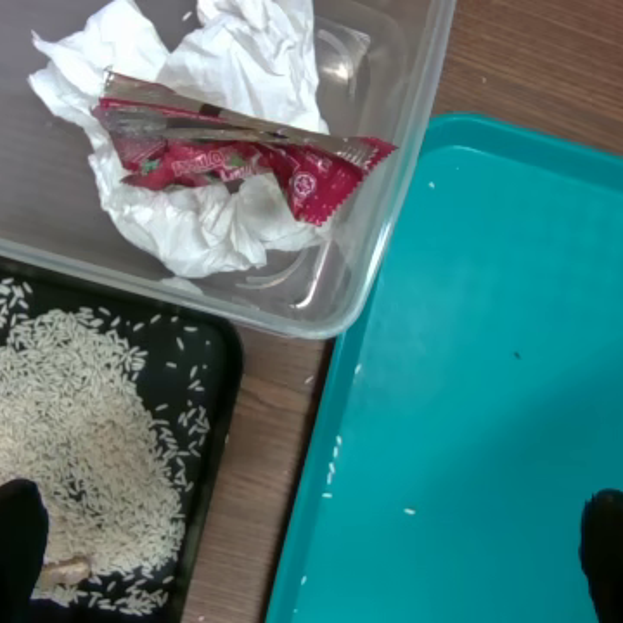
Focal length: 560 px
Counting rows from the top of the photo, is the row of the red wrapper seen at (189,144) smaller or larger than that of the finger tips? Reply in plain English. The row number is smaller for the red wrapper seen at (189,144).
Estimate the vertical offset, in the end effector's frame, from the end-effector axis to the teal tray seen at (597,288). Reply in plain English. Go 6.2 centimetres down.
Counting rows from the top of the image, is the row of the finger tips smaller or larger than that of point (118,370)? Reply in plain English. The row number is larger for the finger tips.
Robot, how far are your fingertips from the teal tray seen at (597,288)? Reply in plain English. My estimate: 29.8 centimetres.
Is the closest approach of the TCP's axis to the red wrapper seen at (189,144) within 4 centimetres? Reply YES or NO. NO
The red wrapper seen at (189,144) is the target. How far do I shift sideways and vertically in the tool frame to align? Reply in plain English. Move 5.6 centimetres left and 2.9 centimetres up.
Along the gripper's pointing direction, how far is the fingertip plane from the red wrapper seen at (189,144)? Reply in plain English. 18.8 centimetres from the fingertips.
